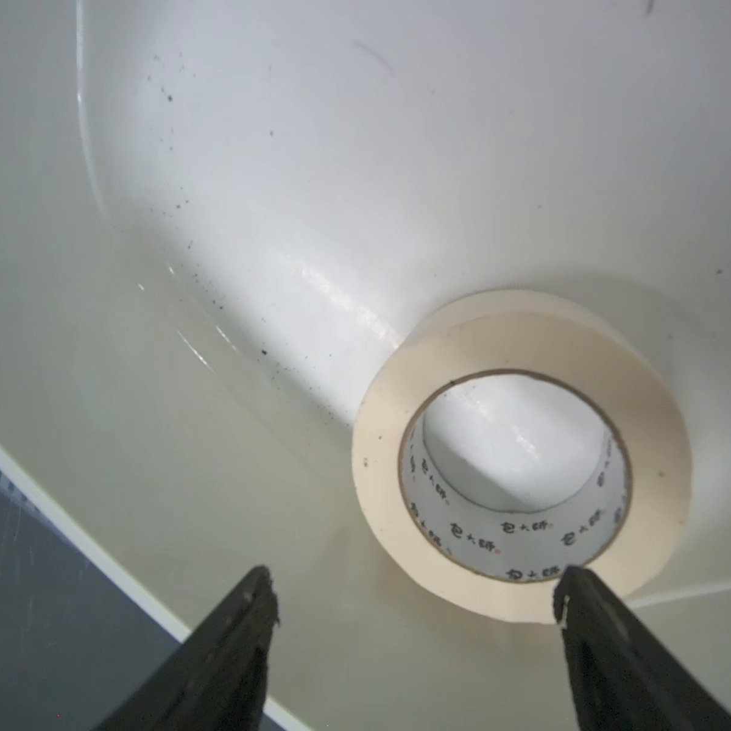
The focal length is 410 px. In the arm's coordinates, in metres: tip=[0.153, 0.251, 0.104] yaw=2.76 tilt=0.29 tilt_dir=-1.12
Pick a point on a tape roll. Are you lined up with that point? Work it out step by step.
Tape roll: at (380, 469)
Going straight down, the gripper lands at: (467, 430)
Offset right in the picture ≈ -0.028 m
Offset up in the picture ≈ -0.003 m
Picture right, in the arm's axes = (cos(yaw), sin(yaw)) = (cos(2.76), sin(2.76)) = (-0.928, 0.372)
Picture up, in the arm's axes = (-sin(yaw), cos(yaw)) = (-0.372, -0.928)
Move = offset right * picture right + offset up * picture up = -0.028 * (-0.928, 0.372) + (-0.003) * (-0.372, -0.928) = (0.027, -0.008) m
New position = tip + move = (0.153, 0.251) + (0.027, -0.008) = (0.180, 0.243) m
Distance to move = sqrt(0.027^2 + (-0.008)^2) = 0.028 m
Lined up (within 0.02 m)? 0.028 >= 0.02, so no
